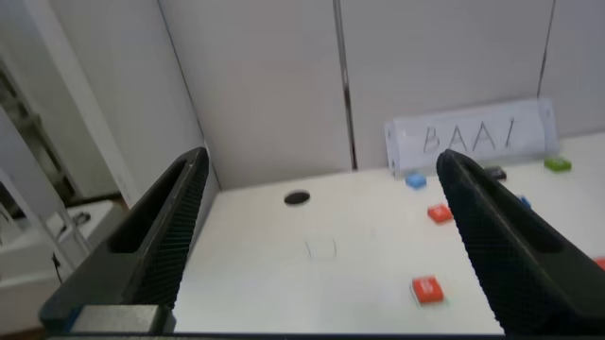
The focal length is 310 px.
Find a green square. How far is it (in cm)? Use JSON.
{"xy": [555, 163], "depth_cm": 58.9}
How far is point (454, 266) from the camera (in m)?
0.439
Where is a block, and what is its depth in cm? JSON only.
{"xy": [425, 284], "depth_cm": 40.5}
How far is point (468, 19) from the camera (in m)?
0.589
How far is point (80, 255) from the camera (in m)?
1.141
